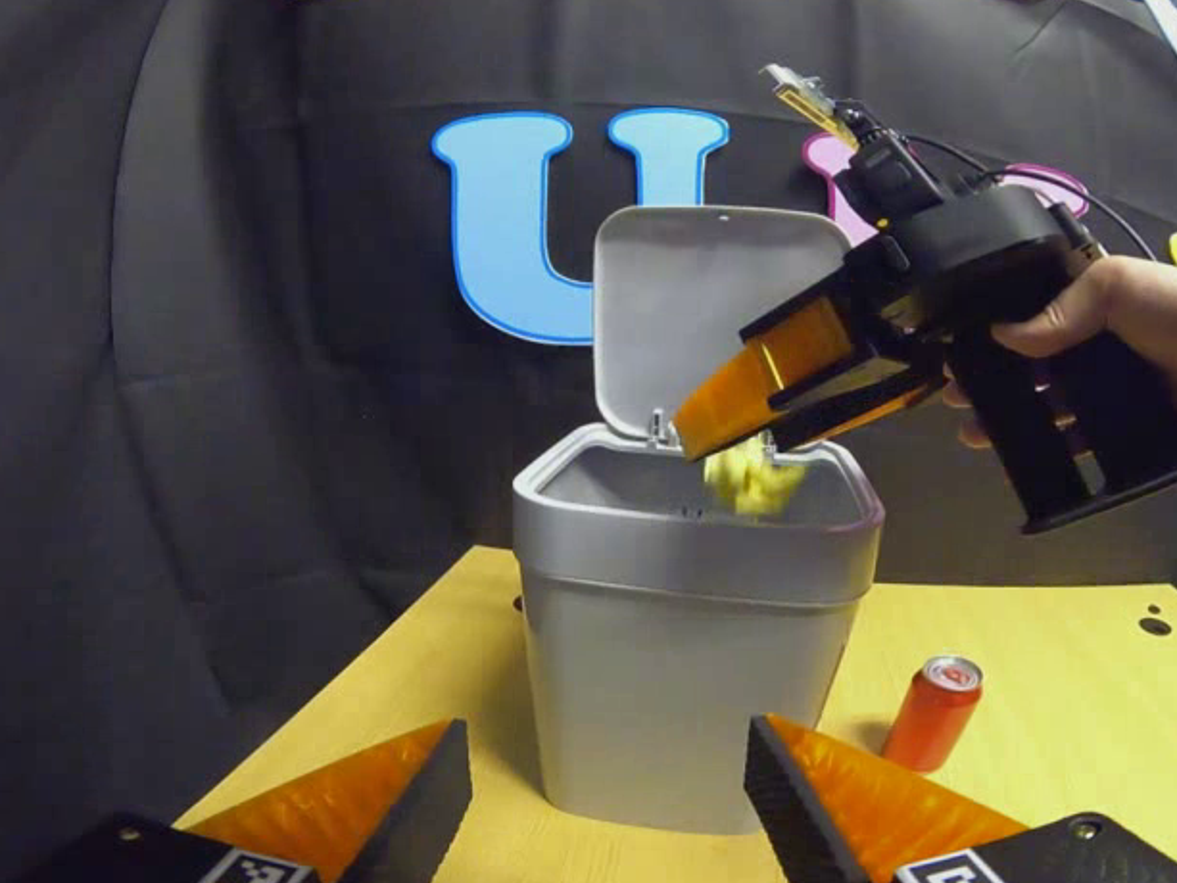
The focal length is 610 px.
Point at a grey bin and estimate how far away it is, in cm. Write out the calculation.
Pixel: (686, 597)
Edges: (513, 520), (882, 520)
Span in the image = 882 - 513 = 369 px
Actual span ≈ 19.4 cm
Depth = focal length * actual span / span in the image = 610 * 19.4 / 369 = 32.1 cm
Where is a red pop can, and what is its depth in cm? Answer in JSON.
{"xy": [941, 697], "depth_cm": 40.4}
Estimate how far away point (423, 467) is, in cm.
80.3
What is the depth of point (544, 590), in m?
0.333
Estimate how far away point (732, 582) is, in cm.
30.3
